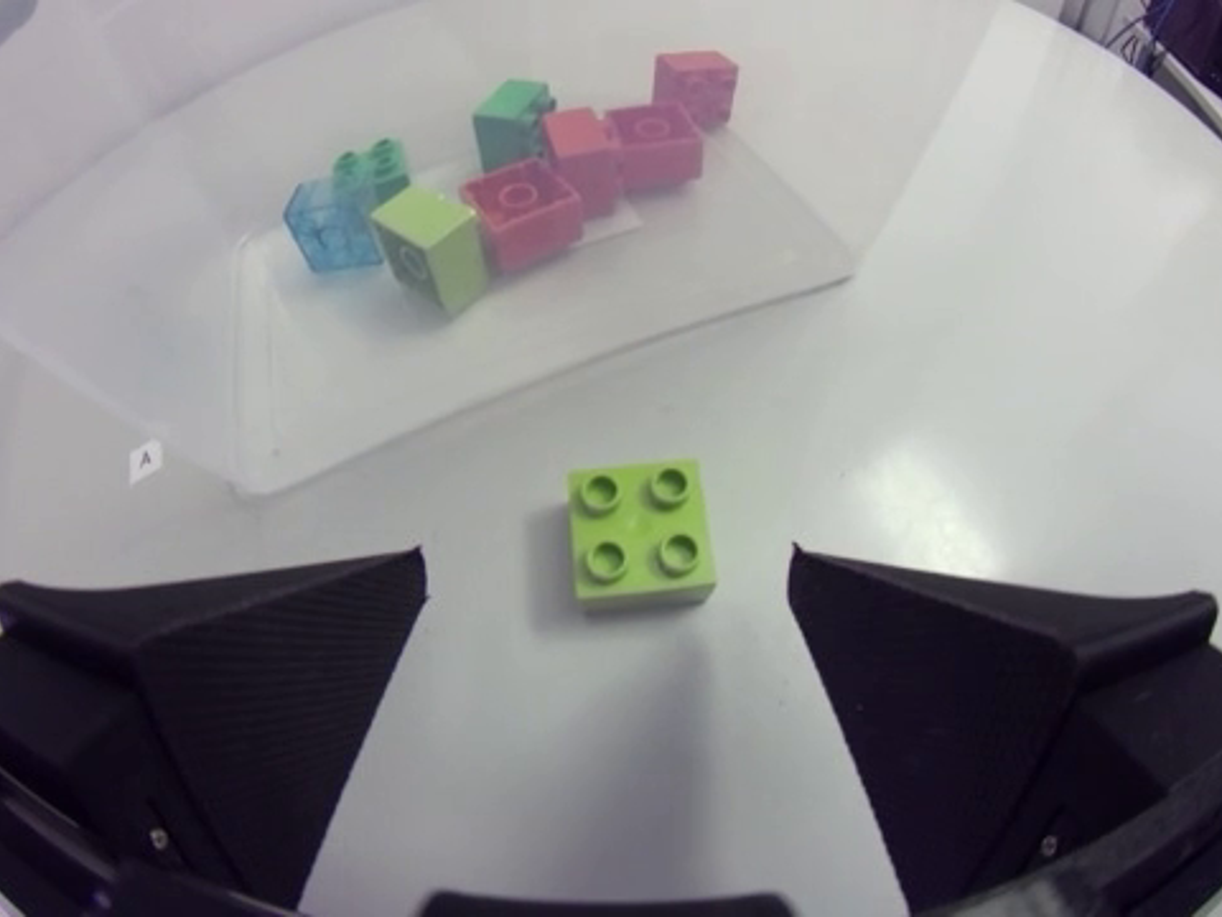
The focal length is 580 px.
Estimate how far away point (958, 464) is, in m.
0.15
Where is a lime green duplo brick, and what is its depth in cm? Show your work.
Pixel: (640, 533)
Edges: (568, 540), (708, 527)
Span in pixels = sqrt((708 - 568)^2 + (540 - 527)^2) = 141 px
Real span: about 3.2 cm
Depth = focal length * real span / span in pixels = 580 * 3.2 / 141 = 13.2 cm
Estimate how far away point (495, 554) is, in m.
0.15
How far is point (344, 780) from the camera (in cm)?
6.8
